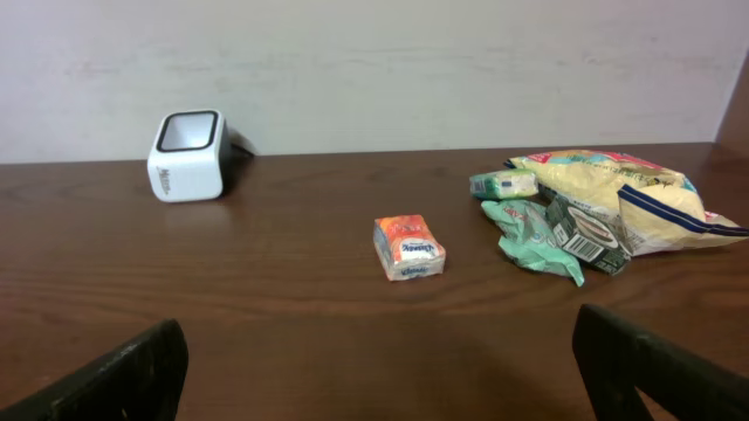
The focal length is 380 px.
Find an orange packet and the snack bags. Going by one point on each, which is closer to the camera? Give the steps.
Orange packet: at (409, 248), depth ~ 35.4 cm
Snack bags: at (597, 205), depth ~ 39.2 cm
Depths: 35.4 < 39.2
Closer to the camera: orange packet
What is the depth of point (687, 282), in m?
0.342
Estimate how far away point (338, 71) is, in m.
0.552
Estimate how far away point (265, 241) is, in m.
0.419
